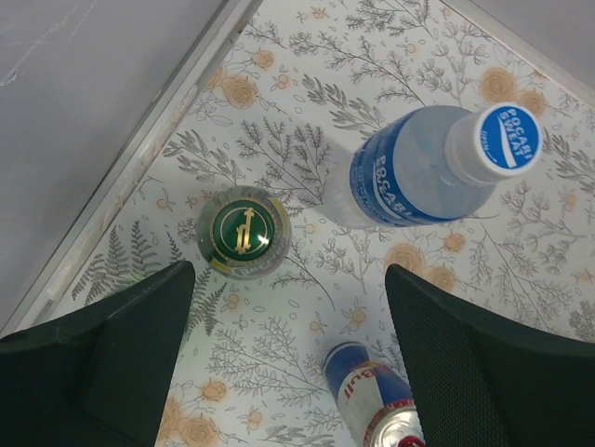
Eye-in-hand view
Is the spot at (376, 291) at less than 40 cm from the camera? Yep
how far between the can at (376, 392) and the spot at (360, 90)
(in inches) Approximately 10.3 in.
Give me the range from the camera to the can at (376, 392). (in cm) Its depth is about 23.2 cm.
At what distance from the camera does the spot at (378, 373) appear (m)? I'd say 0.256 m.
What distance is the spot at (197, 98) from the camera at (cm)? 33.2 cm, roughly.
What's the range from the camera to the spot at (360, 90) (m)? About 0.346 m.
